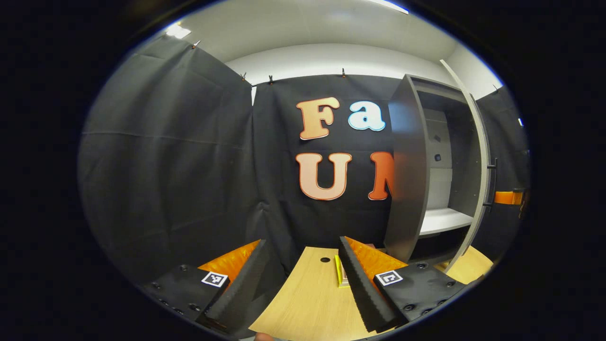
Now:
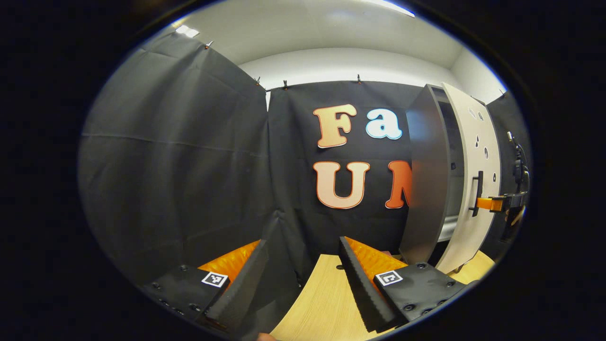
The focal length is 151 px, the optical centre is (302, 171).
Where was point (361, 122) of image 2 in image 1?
[344, 114]
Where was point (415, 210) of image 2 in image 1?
[398, 202]
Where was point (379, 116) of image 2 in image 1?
[362, 108]
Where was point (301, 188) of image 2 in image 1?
[284, 180]
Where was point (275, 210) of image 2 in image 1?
[259, 201]
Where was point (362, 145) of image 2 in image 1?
[344, 137]
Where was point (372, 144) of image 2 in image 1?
[354, 135]
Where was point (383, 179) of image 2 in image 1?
[365, 170]
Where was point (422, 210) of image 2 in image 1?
[404, 201]
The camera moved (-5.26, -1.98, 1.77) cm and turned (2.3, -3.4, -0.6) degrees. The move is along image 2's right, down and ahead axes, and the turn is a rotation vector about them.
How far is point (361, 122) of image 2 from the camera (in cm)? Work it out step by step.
Match in image 1: (344, 114)
Lens distortion: too large to triangulate
Estimated depth ≈ 89.3 cm
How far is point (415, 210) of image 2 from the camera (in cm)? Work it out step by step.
Match in image 1: (398, 202)
Lens distortion: too large to triangulate
Estimated depth ≈ 57.0 cm
